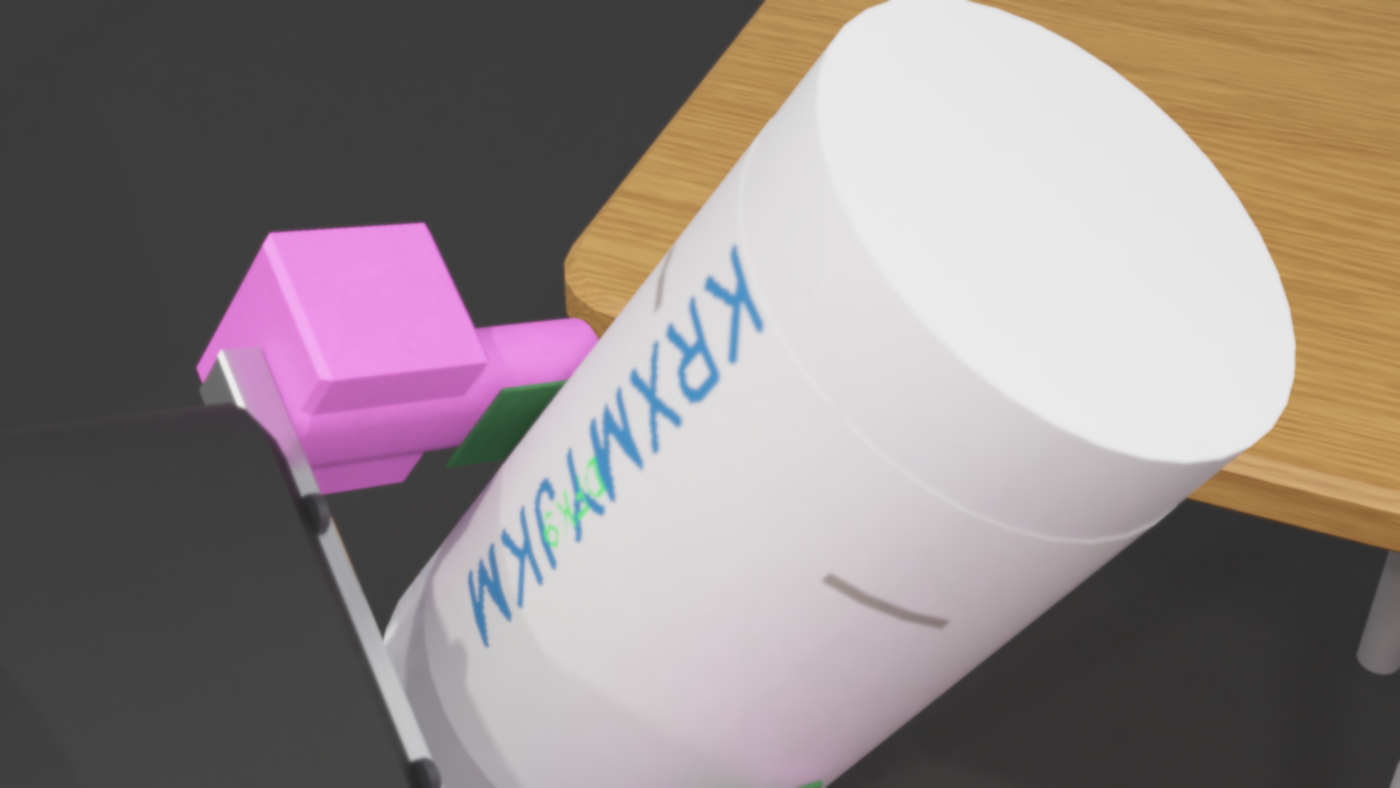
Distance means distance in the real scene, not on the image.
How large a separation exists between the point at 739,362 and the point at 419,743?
0.198 ft

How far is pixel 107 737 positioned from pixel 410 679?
66 millimetres

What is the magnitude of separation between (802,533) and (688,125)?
76.4cm

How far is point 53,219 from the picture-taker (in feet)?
5.570

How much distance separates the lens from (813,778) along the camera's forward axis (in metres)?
0.240

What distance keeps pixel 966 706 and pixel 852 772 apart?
0.312 feet

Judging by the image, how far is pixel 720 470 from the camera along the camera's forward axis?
0.204 metres

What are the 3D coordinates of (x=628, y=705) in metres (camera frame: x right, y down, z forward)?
(-0.008, 0.036, 0.228)

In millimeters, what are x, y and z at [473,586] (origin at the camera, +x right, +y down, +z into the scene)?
(-28, 24, 244)

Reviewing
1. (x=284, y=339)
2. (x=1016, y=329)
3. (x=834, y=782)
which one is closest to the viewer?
(x=1016, y=329)

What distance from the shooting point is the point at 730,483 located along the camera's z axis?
0.203 m

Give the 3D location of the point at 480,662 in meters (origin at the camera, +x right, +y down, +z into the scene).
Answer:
(-0.027, 0.033, 0.243)

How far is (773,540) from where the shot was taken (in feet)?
0.667

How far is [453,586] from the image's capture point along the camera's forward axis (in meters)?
0.250

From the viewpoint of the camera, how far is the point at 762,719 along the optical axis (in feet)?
0.732

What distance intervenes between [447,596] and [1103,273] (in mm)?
97

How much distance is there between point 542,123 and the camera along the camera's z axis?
71.98 inches

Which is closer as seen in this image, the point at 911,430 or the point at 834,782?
the point at 911,430

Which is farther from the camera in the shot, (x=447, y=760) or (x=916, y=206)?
(x=447, y=760)

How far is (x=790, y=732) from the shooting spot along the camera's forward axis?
225 mm

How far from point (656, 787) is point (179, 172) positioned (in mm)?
1608

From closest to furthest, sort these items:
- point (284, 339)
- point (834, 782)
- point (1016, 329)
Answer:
point (1016, 329), point (284, 339), point (834, 782)
